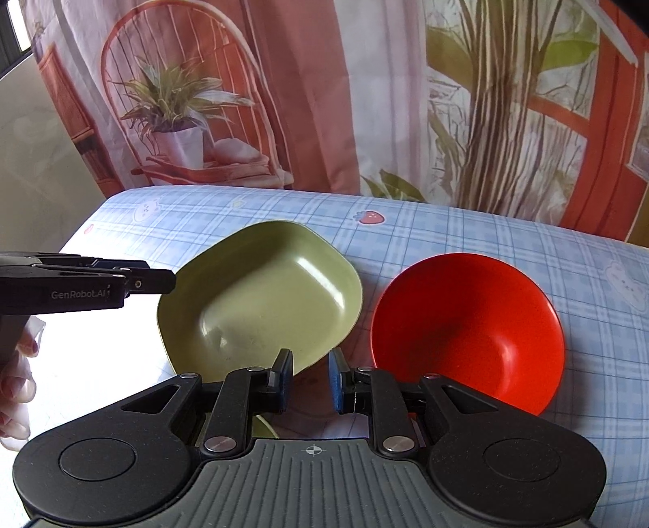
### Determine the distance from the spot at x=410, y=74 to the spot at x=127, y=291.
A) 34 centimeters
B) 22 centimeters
A) 34 centimeters

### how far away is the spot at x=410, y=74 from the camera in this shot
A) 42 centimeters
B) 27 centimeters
B) 27 centimeters

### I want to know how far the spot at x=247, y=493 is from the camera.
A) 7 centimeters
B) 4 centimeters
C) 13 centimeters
B) 4 centimeters

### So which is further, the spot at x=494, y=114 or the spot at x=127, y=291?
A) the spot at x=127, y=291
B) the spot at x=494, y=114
B) the spot at x=494, y=114

